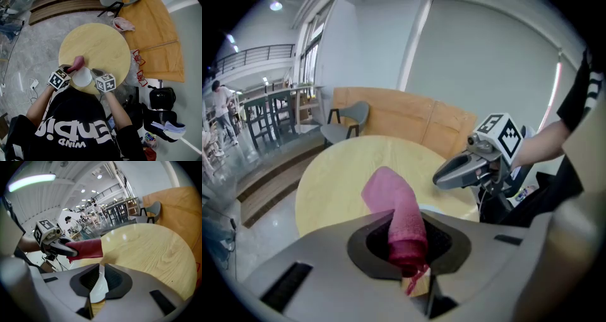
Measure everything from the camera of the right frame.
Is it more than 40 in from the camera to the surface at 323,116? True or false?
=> True
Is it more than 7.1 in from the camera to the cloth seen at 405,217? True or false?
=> False
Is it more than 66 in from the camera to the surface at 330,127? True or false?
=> False
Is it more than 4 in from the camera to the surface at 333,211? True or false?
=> True
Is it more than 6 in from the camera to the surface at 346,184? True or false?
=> True
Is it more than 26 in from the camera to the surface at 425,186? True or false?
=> False
